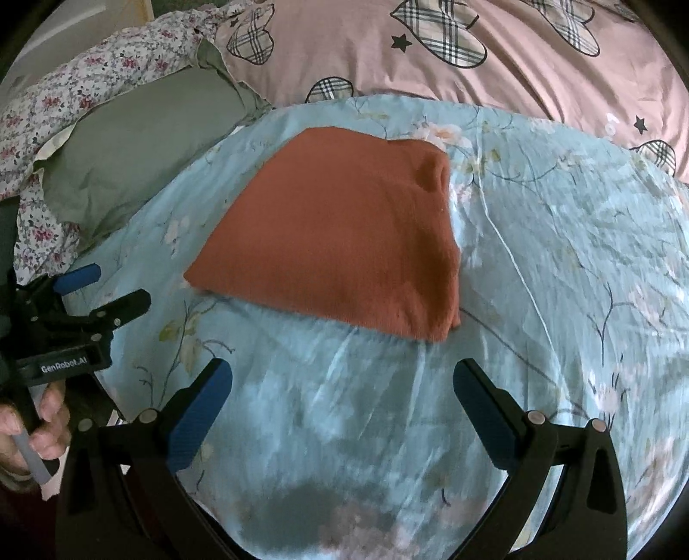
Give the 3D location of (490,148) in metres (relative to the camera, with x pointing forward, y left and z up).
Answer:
(0.334, -0.238, 0.216)

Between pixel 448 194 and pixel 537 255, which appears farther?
pixel 448 194

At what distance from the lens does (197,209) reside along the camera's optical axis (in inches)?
14.55

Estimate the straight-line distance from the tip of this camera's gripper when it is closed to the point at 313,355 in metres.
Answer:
0.061

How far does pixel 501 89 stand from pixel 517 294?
48.0 cm

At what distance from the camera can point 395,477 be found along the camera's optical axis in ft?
0.374

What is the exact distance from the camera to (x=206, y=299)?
229mm

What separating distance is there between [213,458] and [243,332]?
0.104 metres

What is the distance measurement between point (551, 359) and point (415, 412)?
0.097 metres

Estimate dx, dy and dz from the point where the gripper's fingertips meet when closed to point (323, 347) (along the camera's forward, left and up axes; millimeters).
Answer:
(59, 14, -9)

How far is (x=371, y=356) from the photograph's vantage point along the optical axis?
0.583ft

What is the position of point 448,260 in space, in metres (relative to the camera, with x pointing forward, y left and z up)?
(0.173, -0.075, 0.016)

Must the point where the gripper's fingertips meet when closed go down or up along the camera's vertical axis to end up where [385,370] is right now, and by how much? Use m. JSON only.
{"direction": "down", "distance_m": 0.021}

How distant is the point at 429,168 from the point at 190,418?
297 millimetres

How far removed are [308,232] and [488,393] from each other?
186 mm

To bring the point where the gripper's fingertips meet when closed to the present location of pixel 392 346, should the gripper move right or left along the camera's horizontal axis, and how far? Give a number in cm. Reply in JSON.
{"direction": "right", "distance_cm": 3.5}

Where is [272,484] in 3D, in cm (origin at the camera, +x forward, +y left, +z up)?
(12.7, 4.3, -12.5)

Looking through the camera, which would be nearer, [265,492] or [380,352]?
[265,492]

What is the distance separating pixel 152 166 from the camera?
1.411ft

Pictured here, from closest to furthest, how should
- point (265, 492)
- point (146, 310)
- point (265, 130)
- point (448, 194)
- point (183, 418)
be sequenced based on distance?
point (183, 418), point (265, 492), point (146, 310), point (448, 194), point (265, 130)

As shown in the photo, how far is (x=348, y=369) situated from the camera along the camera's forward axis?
0.570ft

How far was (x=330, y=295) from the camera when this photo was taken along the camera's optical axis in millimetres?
186

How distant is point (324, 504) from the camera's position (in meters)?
0.112

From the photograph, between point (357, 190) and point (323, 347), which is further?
point (357, 190)

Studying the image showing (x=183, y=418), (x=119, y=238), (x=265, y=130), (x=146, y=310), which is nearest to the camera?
(x=183, y=418)

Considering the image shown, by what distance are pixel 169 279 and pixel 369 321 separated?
23.6 centimetres

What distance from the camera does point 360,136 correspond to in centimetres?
34.9
